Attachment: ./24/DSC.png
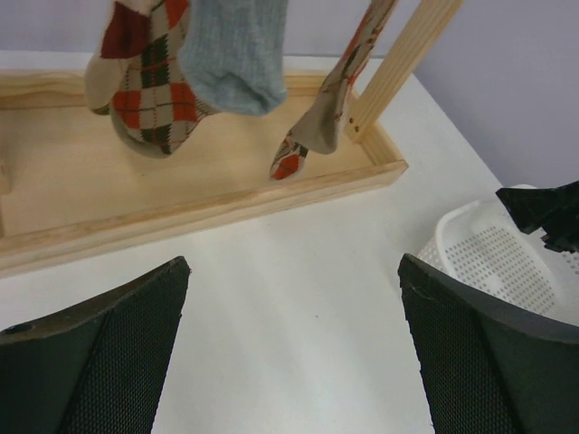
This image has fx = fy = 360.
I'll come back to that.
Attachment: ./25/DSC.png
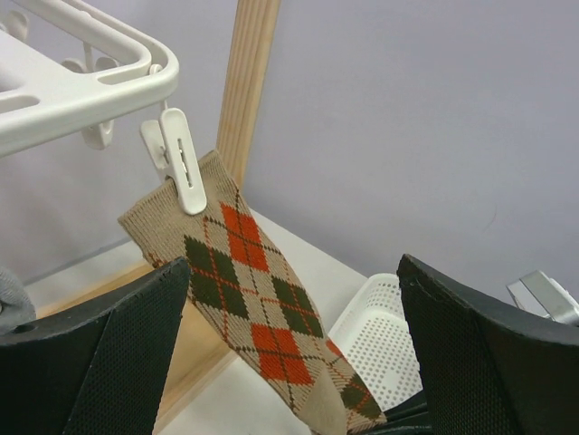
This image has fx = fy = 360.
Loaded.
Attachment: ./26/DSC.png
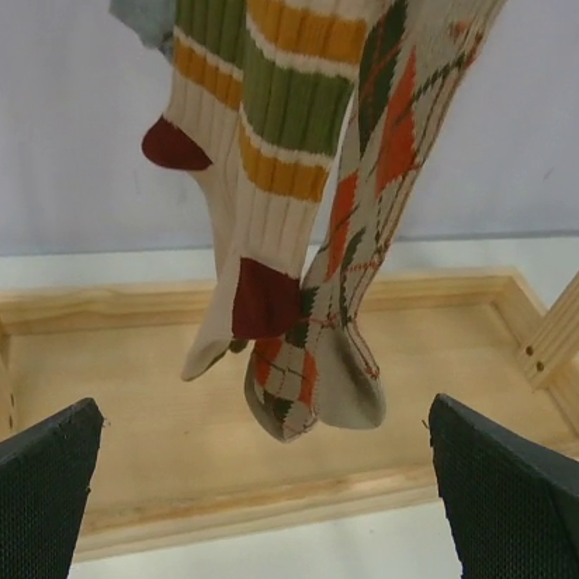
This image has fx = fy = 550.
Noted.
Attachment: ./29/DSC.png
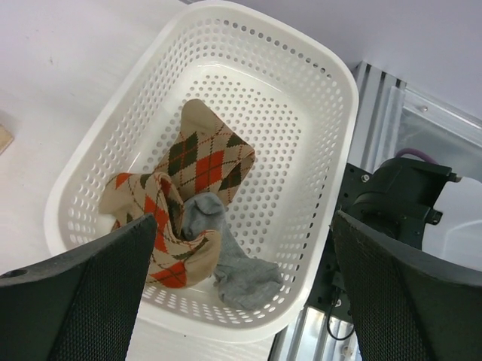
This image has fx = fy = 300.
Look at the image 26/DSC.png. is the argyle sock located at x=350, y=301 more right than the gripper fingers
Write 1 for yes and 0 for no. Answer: 1
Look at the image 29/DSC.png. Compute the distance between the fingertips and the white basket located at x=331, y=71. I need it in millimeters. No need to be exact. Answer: 301
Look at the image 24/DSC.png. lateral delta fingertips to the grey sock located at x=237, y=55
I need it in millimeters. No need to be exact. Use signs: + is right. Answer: -29
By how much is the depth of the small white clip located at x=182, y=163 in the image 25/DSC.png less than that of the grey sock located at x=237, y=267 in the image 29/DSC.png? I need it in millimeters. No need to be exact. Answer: 134
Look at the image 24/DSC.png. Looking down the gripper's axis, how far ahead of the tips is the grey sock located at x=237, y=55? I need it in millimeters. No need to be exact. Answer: 112
